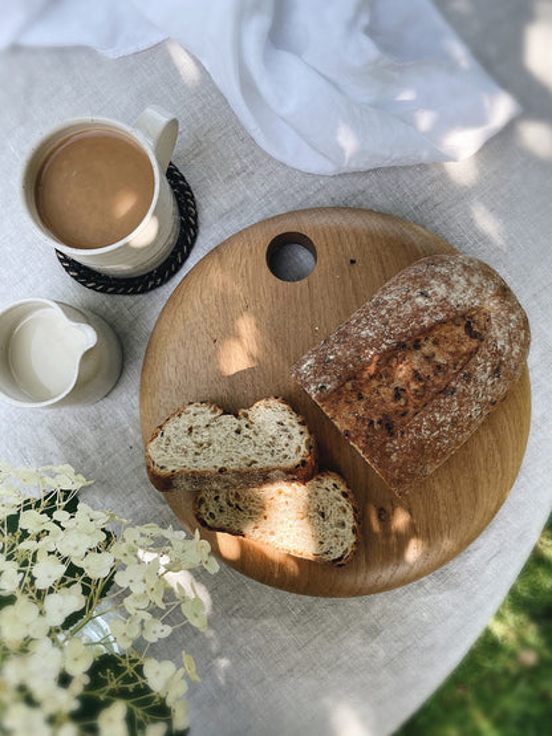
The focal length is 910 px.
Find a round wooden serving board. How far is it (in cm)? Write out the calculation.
Pixel: (255, 360)
Edge pixels: (220, 245), (438, 566)
Size in the image = sqrt((438 - 220)**2 + (566 - 245)**2) = 388 px
Actual size ~ 28.1 cm
Depth = focal length * actual size / size in the image = 910 * 28.1 / 388 = 65.9 cm
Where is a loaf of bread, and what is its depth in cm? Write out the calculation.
Pixel: (421, 366)
Edge pixels: (349, 440), (500, 279)
Size in the image = sqrt((500 - 349)**2 + (440 - 279)**2) = 221 px
Actual size ~ 14.9 cm
Depth = focal length * actual size / size in the image = 910 * 14.9 / 221 = 61.4 cm
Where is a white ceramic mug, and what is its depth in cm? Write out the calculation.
Pixel: (159, 208)
Edge pixels: (110, 120), (126, 276)
Size in the image = sqrt((126 - 110)**2 + (276 - 120)**2) = 157 px
Actual size ~ 10.4 cm
Depth = focal length * actual size / size in the image = 910 * 10.4 / 157 = 60.3 cm
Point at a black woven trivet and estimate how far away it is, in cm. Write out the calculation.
Pixel: (159, 269)
Edge pixels: (94, 291), (195, 210)
Size in the image = sqrt((195 - 94)**2 + (291 - 210)**2) = 129 px
Actual size ~ 9.7 cm
Depth = focal length * actual size / size in the image = 910 * 9.7 / 129 = 68.4 cm
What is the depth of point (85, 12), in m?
0.693
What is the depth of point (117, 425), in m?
0.704
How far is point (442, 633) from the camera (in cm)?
68.1
